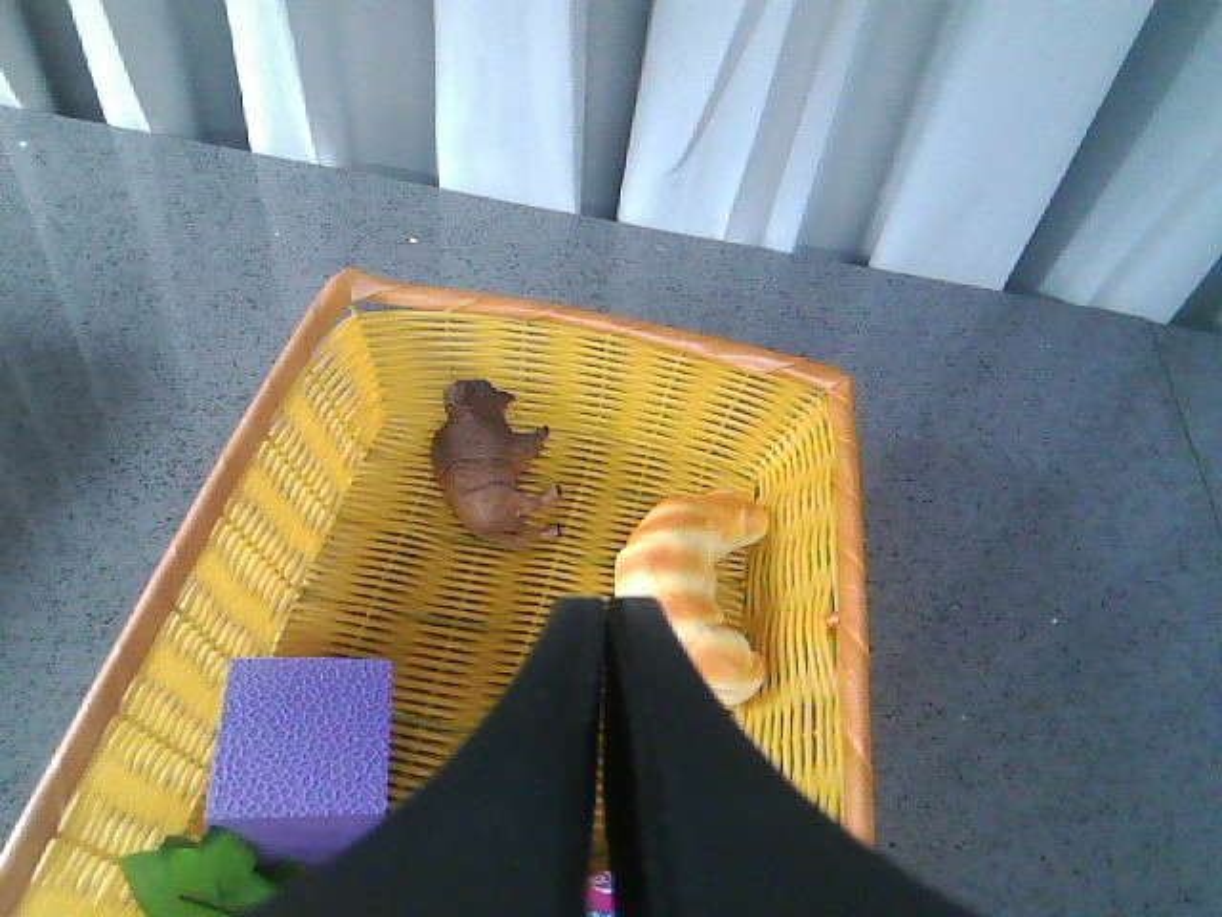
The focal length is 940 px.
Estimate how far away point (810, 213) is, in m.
0.660
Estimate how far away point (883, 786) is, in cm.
43.4
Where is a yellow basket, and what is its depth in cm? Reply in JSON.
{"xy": [319, 545], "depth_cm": 45.9}
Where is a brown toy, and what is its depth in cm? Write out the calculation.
Position in the image: (482, 457)
Edge pixels: (478, 381), (508, 544)
Size in pixels = sqrt((508 - 478)^2 + (544 - 381)^2) = 166 px
Physical size ≈ 8.8 cm
Depth = focal length * physical size / size in pixels = 940 * 8.8 / 166 = 49.8 cm
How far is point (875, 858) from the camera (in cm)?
6.3
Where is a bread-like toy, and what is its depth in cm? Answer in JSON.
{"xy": [673, 553], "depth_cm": 44.2}
